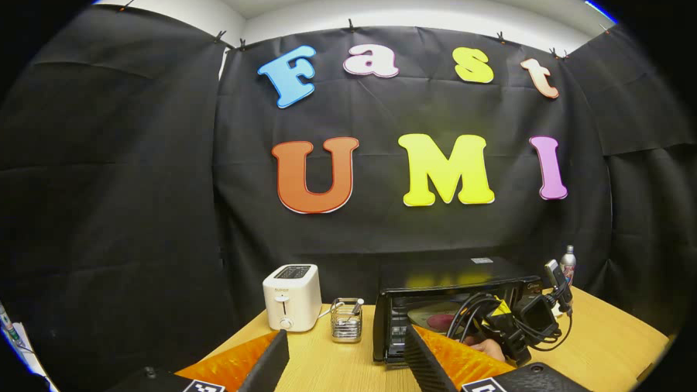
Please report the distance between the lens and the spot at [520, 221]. 72.1cm
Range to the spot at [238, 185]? 81.5cm
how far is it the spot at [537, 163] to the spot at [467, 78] 46.9cm
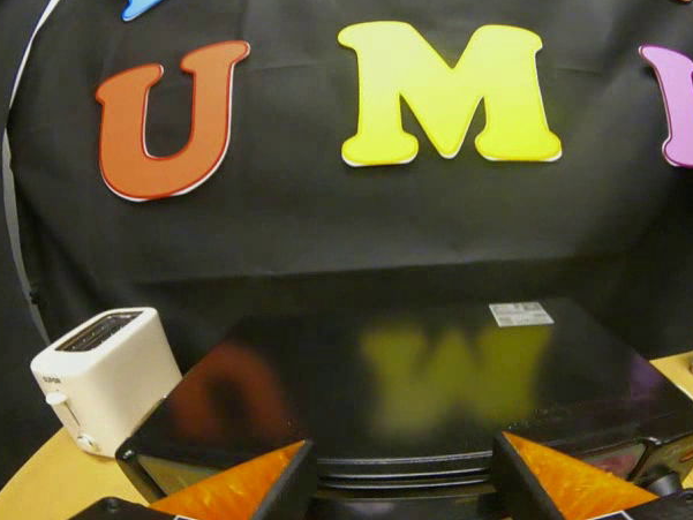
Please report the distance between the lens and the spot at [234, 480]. 10.0cm
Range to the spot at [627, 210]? 44.7cm
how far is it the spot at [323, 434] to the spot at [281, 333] 12.4cm
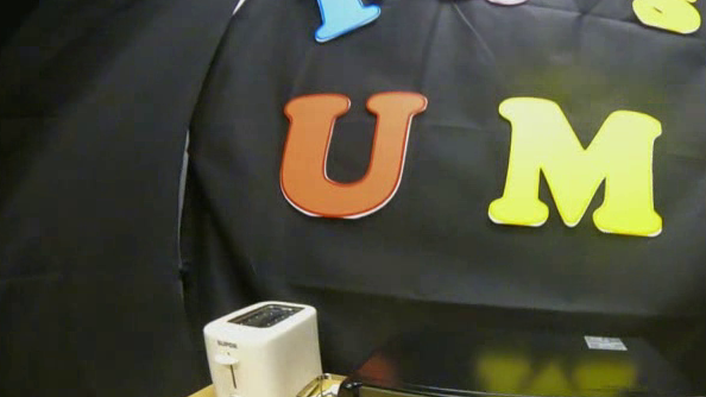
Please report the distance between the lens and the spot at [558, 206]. 59.7cm
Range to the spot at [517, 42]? 68.6cm
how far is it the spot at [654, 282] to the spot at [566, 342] 31.2cm
